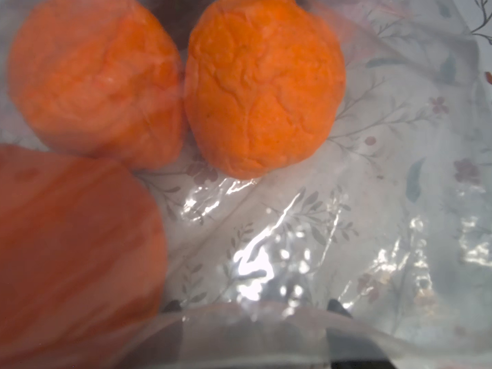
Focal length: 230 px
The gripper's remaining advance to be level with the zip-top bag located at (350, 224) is 41 mm.
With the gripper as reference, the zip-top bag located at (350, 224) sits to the right.
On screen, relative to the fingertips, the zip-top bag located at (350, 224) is higher.
